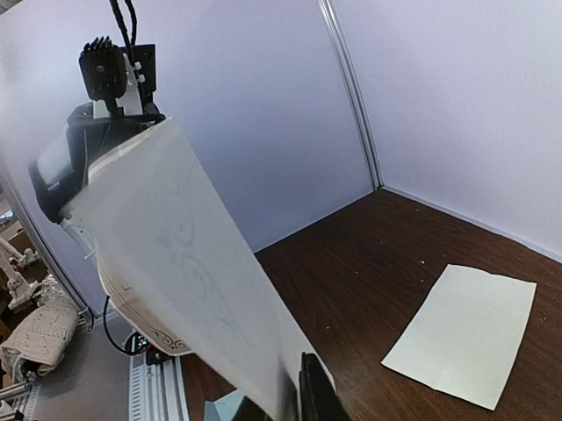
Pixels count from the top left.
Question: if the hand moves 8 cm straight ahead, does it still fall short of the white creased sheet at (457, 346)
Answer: yep

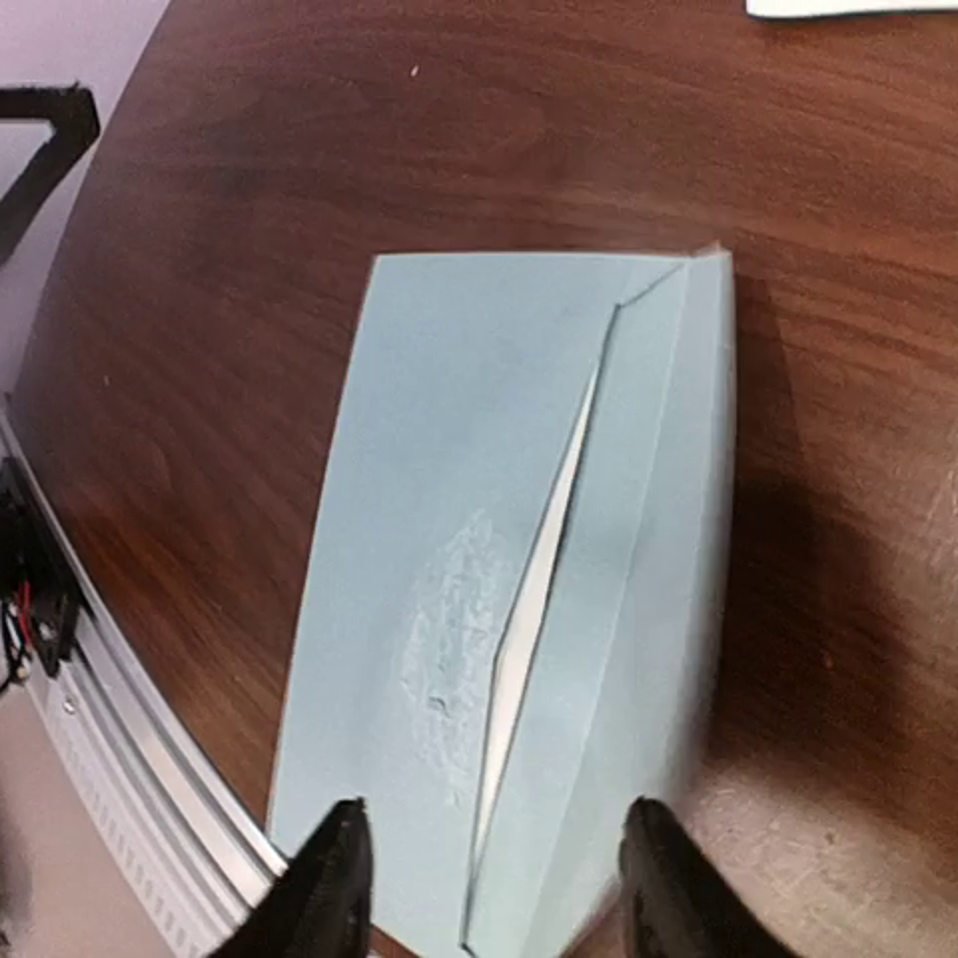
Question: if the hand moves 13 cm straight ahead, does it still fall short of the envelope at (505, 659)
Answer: nope

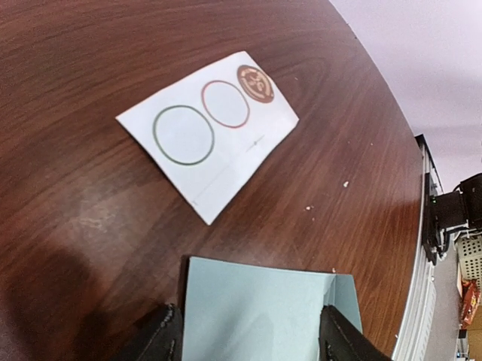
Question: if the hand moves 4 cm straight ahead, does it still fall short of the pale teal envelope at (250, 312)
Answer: nope

